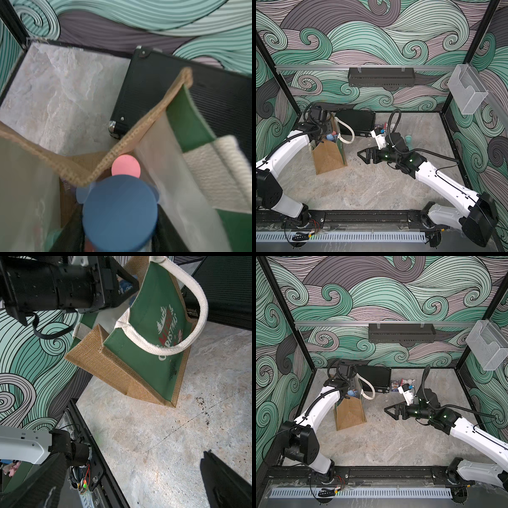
| real distance the pink disc located at column 126, row 166 to the spot at column 18, row 87 | 34.1 centimetres |
| the spot at column 156, row 11 depth | 32.7 centimetres |
| the spot at column 18, row 87 camera distance | 34.5 centimetres |
| distance from camera to the spot at column 241, row 78 | 32.4 centimetres |
